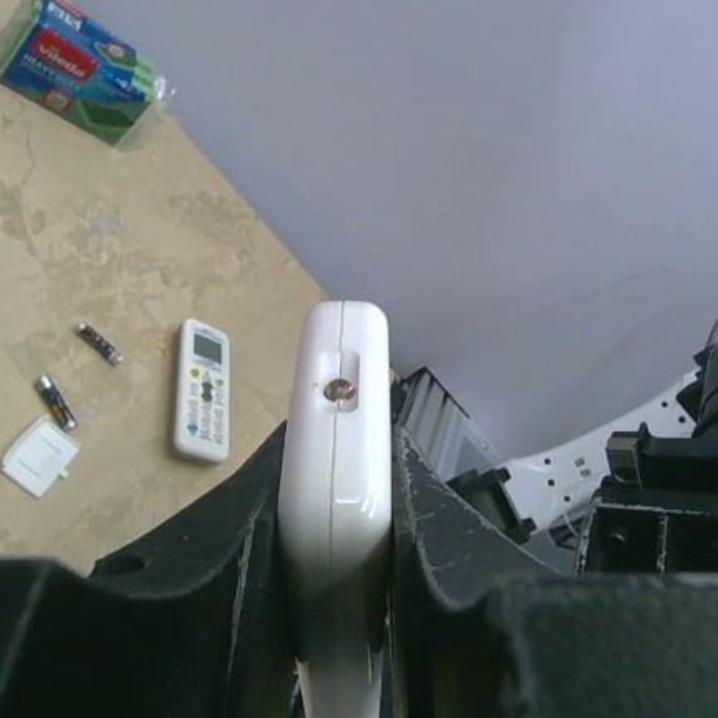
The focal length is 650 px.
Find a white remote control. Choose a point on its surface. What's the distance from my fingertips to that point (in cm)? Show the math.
Where the fingertips would meet: pixel (346, 430), depth ≈ 14.8 cm
White remote control: pixel (202, 388), depth ≈ 54.5 cm
Ahead = object depth - fingertip depth = 54.5 - 14.8 = 39.7 cm
Right of the fingertips ≈ -14.3 cm
Down from the fingertips ≈ 3.1 cm
Total distance = √(ahead² + right² + down²) = √(39.7² + (-14.3)² + 3.1²) = 42.3 cm
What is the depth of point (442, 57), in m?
0.702
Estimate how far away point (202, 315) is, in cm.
62.5
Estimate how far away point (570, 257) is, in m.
0.762
